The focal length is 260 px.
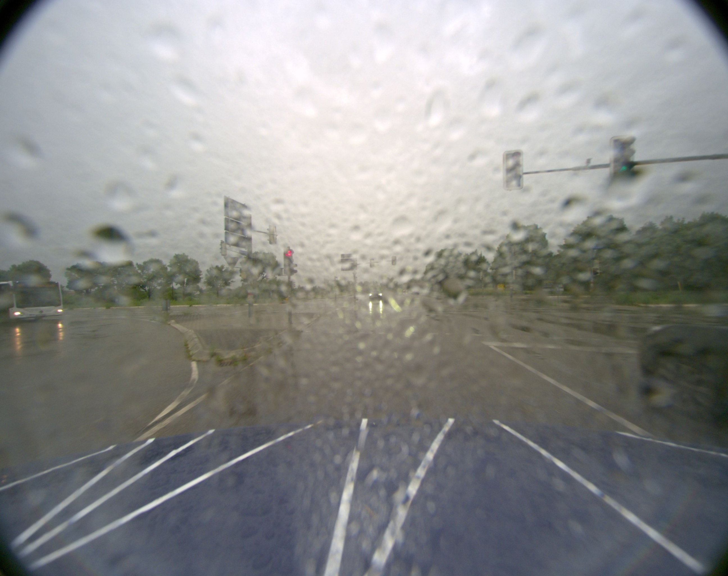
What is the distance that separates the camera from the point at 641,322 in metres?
11.2

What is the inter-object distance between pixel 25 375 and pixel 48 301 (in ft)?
72.8

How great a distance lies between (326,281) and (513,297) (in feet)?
86.4

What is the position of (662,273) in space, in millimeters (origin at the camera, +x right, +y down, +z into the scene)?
(43013, -2555, 36959)

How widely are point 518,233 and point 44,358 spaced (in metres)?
53.4

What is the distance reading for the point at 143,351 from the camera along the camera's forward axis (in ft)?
25.1

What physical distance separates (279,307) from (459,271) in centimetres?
4700

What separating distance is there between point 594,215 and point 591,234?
3026mm

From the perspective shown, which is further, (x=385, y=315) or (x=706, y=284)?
(x=706, y=284)

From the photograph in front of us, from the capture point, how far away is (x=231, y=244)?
14021mm

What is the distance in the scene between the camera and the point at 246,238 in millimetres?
14991

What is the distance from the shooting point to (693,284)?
3593 cm

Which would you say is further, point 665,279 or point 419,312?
point 665,279

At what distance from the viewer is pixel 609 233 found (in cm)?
3468

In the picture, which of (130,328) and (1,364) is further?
(130,328)

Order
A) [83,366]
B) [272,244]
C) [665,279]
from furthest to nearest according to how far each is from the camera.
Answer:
1. [665,279]
2. [272,244]
3. [83,366]

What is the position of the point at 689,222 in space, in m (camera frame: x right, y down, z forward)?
(43.24, -9.04, 34.13)

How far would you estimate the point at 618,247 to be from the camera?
1389 inches

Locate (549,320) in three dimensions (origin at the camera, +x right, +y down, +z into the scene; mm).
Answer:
(8777, 1395, 12164)

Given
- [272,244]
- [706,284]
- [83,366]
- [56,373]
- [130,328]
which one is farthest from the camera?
[706,284]

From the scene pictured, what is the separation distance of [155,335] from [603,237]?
48.9 meters

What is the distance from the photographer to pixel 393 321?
1234 centimetres

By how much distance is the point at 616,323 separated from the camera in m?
10.9
